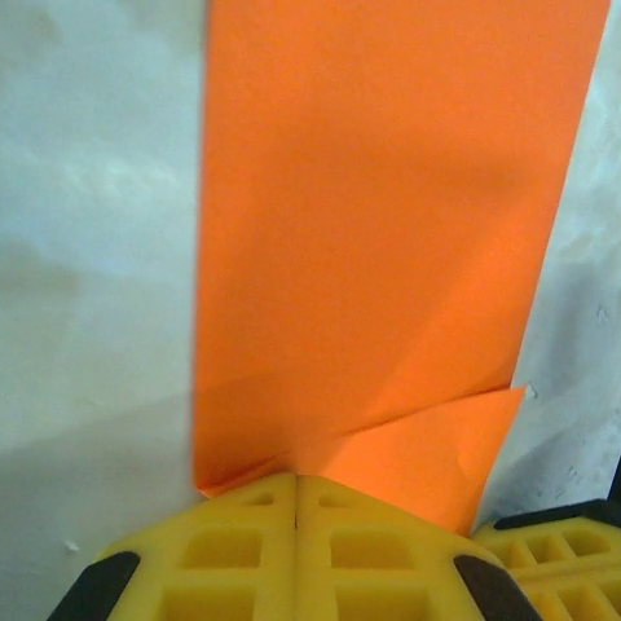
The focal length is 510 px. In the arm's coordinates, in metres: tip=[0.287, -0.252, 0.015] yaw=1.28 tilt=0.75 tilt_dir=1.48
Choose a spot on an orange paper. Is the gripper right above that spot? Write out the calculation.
Orange paper: pixel (391, 139)
Going straight down, the gripper lands at: (288, 495)
Error right in the image ≈ 0.021 m
Error up in the image ≈ 0.063 m
Image right, in the arm's axes = (cos(yaw), sin(yaw)) = (cos(1.28), sin(1.28)) = (0.287, 0.958)
Image up, in the arm's axes = (-sin(yaw), cos(yaw)) = (-0.958, 0.287)
Move = error right × image right + error up × image up = 0.021 × (0.287, 0.958) + 0.063 × (-0.958, 0.287) = (-0.054, 0.038) m
Target = tip + move = (0.287, -0.252) + (-0.054, 0.038) = (0.233, -0.214) m
Distance to move = √((-0.054)² + 0.038²) = 0.066 m
Lined up (within 0.02 m)? 0.066 ≥ 0.02, so no
